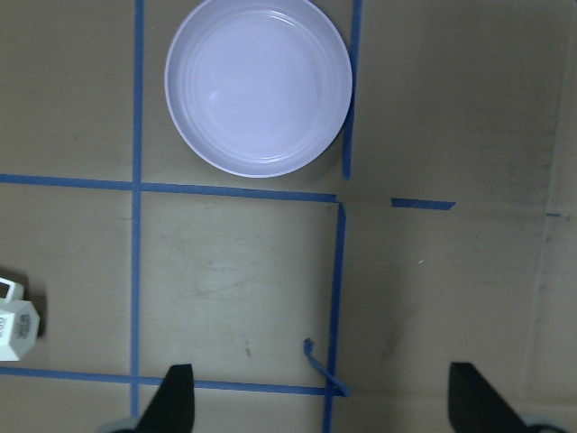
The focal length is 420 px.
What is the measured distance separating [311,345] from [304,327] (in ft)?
0.080

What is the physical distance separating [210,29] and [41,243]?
12.43 inches

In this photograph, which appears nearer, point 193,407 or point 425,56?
point 193,407

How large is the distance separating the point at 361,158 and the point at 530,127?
0.195m

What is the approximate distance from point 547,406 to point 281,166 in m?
0.446

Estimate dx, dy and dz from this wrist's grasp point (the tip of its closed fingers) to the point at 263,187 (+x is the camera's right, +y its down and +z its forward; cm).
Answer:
(-4.5, -9.2, 32.3)

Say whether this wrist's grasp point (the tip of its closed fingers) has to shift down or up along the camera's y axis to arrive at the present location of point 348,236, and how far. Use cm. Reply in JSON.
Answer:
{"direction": "up", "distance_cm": 3.4}

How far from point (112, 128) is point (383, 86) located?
0.311 metres

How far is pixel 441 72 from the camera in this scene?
0.467m

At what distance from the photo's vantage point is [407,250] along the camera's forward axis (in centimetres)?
49.3

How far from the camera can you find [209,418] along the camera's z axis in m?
0.521

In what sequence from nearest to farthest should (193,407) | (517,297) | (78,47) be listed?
(193,407) < (78,47) < (517,297)

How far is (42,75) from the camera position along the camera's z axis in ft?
1.532

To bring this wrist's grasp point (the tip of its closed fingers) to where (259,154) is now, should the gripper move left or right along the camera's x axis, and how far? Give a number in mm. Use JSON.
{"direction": "left", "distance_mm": 49}

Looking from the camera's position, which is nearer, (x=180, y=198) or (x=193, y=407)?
(x=193, y=407)

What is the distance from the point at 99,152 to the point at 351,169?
289 millimetres

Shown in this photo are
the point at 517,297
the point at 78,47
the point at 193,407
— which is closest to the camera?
the point at 193,407

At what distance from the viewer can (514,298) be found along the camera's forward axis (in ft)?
1.643

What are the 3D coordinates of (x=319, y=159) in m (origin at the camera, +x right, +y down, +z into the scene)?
(0.031, -0.065, 0.479)

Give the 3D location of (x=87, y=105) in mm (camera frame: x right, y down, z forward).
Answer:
(-231, -124, 471)

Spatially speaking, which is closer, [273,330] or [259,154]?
[259,154]

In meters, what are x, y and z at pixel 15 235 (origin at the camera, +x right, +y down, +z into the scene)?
(-0.326, 0.024, 0.490)

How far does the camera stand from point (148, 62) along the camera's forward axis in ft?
1.527

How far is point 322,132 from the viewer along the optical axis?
1.517 ft

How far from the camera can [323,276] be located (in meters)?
0.497

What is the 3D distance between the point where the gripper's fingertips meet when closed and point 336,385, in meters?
0.388

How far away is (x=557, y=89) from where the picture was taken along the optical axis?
470 millimetres
